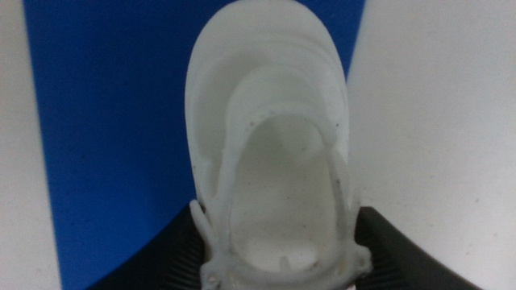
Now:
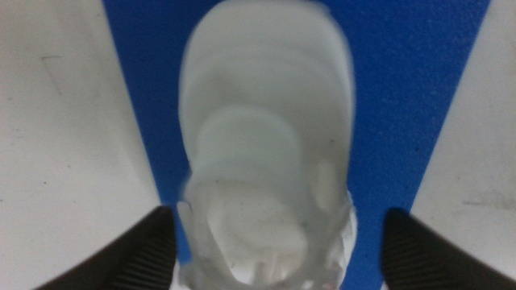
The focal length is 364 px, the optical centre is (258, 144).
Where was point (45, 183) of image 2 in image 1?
out of view
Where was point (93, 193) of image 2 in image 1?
out of view
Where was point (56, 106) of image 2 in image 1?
out of view
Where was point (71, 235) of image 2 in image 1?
out of view
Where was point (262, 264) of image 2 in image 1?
out of view
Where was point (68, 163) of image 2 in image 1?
out of view
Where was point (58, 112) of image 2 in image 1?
out of view
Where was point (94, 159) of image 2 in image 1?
out of view
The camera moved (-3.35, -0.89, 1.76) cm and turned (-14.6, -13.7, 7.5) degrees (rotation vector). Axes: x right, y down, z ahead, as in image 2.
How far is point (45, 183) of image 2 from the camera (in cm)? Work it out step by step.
In image 1: out of view, so can't triangulate
Estimated depth ≈ 16.8 cm
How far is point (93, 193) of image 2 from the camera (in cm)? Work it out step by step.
In image 1: out of view, so can't triangulate
Estimated depth ≈ 16.8 cm
